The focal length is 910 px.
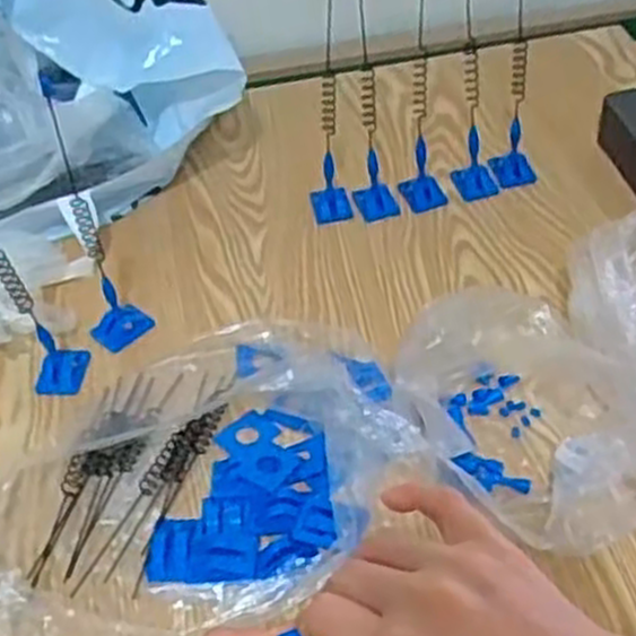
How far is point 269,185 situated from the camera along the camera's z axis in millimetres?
891

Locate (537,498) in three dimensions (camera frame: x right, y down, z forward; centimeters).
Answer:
(14.9, 12.3, 60.5)

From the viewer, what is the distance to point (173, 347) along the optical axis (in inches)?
29.08

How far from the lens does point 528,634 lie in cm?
29.3

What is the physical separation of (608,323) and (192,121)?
45.8cm

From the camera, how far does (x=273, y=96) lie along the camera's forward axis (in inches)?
39.81

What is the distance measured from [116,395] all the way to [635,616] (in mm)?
404

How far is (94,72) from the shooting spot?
2.858ft

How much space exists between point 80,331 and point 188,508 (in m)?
0.22

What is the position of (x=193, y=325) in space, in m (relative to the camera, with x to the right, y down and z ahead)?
(-0.102, 0.007, 0.754)

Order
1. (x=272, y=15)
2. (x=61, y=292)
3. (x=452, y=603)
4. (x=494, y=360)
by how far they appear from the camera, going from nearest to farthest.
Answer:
(x=452, y=603) → (x=494, y=360) → (x=61, y=292) → (x=272, y=15)

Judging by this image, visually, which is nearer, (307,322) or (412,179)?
(307,322)

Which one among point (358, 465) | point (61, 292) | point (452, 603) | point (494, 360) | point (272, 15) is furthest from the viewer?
point (272, 15)

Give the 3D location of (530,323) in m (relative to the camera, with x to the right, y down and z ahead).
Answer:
(0.161, 0.004, 0.683)

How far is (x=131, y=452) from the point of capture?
2.146ft

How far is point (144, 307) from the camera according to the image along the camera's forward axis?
77.6 centimetres

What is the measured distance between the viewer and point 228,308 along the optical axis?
76.7cm

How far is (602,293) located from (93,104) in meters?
0.49

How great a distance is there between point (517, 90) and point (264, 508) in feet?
1.43

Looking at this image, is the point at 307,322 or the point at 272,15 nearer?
the point at 307,322

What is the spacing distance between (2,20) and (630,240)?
0.57m

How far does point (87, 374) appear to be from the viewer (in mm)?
727

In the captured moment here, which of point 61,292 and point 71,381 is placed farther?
point 61,292
